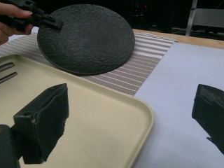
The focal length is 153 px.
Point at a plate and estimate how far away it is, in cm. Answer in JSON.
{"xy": [86, 37], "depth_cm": 34.4}
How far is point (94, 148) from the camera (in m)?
0.173
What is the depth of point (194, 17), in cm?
142.4
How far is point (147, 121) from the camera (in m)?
0.191
